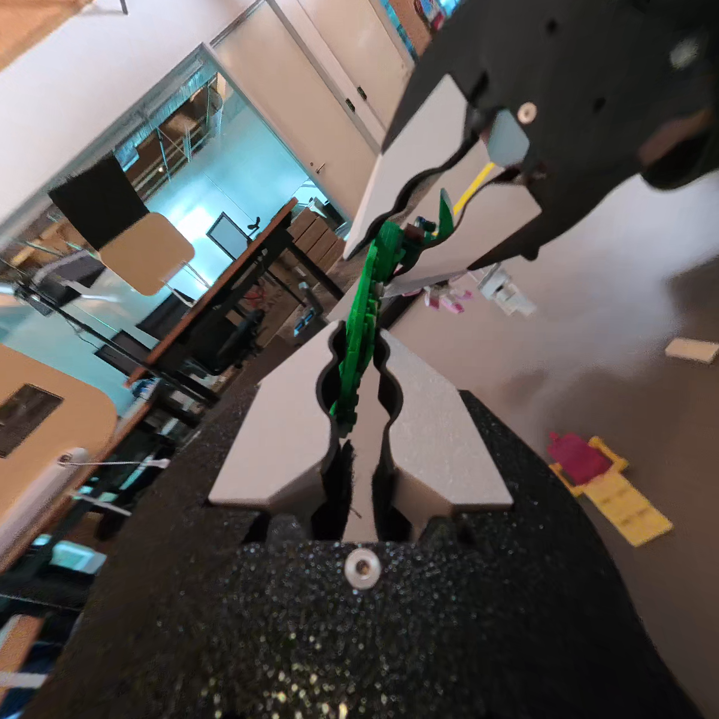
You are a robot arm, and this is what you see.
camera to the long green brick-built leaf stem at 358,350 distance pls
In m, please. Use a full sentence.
From where the picture was taken, the long green brick-built leaf stem at 358,350 is about 0.111 meters away.
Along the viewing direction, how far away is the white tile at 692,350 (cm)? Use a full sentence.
The range from the camera to the white tile at 692,350 is 14.4 centimeters.
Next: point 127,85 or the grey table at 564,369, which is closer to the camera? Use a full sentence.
Between the grey table at 564,369 and point 127,85, the nearer to the camera turns out to be the grey table at 564,369.
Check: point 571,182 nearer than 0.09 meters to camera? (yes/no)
No
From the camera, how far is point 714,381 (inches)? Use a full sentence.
The distance between the lens and point 714,381 is 5.3 inches.
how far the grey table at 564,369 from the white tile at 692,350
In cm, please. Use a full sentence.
The distance of the grey table at 564,369 from the white tile at 692,350 is about 5.5 centimeters.
